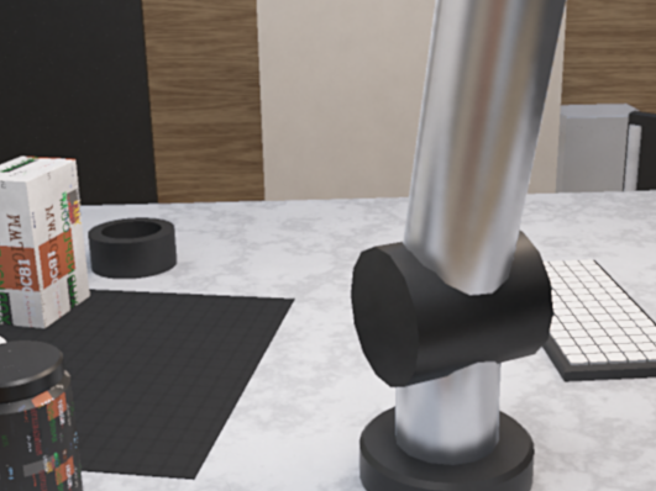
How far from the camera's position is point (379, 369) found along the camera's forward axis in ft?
2.276

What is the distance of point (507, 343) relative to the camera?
67.0 centimetres

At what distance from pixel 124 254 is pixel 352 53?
110.6 cm

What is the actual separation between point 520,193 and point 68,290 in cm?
62.9

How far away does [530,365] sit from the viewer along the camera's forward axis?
0.929m

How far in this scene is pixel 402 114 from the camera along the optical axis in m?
2.184

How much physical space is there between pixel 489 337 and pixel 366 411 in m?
0.223

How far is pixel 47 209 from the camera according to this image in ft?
3.372

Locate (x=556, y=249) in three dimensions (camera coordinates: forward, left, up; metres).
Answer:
(1.258, -0.306, -0.006)

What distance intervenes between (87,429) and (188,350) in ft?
0.561

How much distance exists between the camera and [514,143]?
59.4 cm

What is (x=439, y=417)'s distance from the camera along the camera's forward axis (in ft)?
2.253

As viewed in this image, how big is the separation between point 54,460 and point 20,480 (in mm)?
25

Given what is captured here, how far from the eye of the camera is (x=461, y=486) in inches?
26.49

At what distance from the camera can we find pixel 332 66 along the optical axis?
2144 mm

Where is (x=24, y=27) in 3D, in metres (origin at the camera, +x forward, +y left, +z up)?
(2.668, 0.851, 0.611)

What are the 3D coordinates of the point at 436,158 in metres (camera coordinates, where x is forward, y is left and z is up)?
(0.610, -0.070, 0.056)
